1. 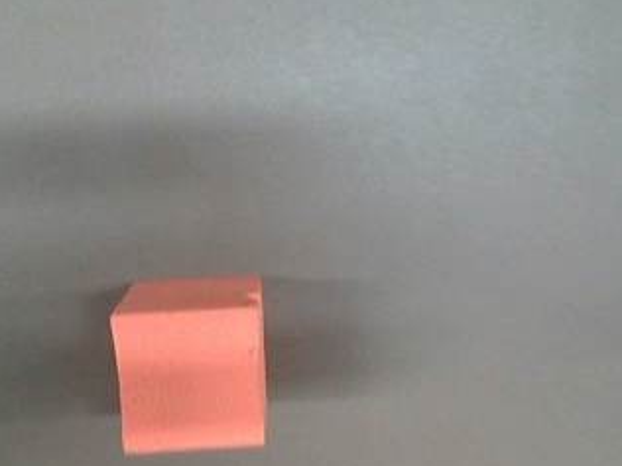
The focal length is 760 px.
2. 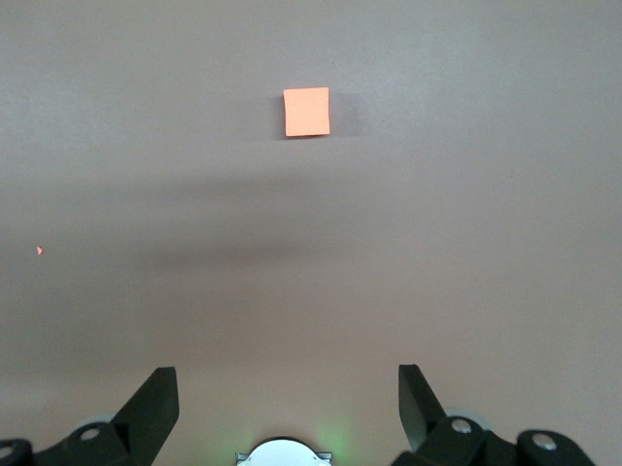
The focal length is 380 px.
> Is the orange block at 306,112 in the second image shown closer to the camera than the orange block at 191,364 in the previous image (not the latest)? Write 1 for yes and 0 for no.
0
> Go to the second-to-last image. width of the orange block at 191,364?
5.9cm
